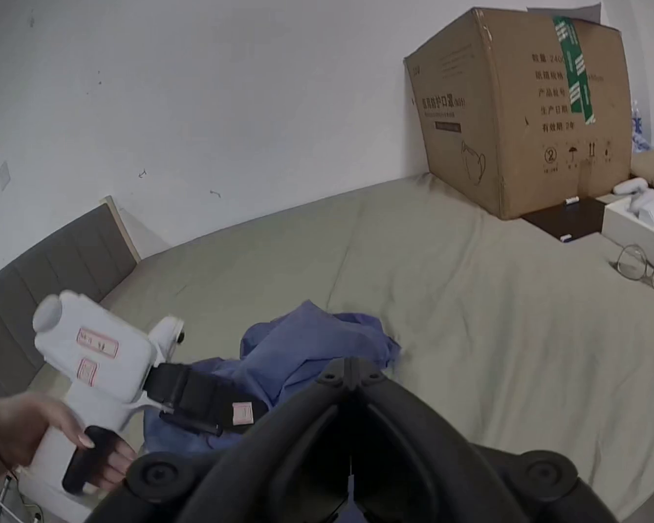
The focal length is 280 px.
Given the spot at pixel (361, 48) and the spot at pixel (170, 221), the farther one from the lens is the spot at pixel (170, 221).
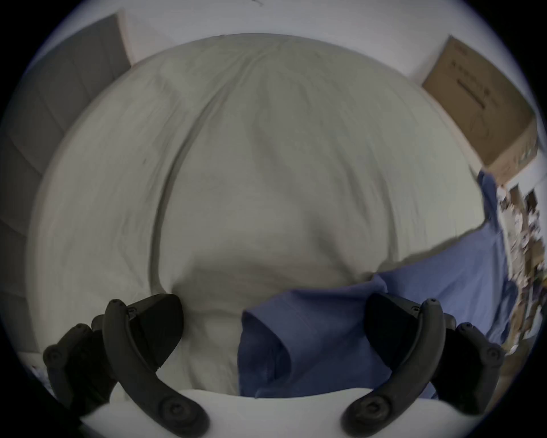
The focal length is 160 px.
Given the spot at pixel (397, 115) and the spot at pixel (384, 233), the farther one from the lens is the spot at pixel (397, 115).
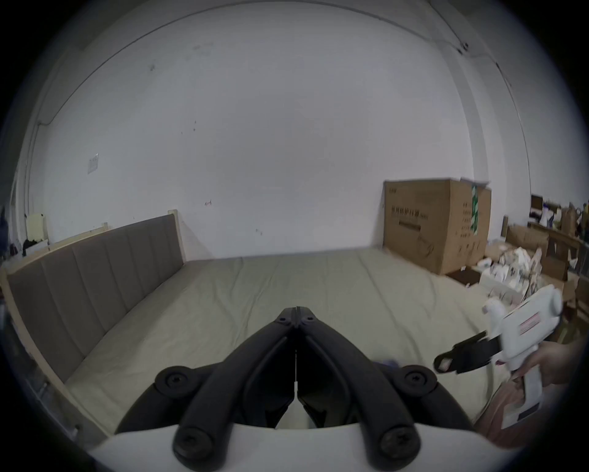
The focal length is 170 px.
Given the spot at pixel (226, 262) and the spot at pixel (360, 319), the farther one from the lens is the spot at pixel (226, 262).
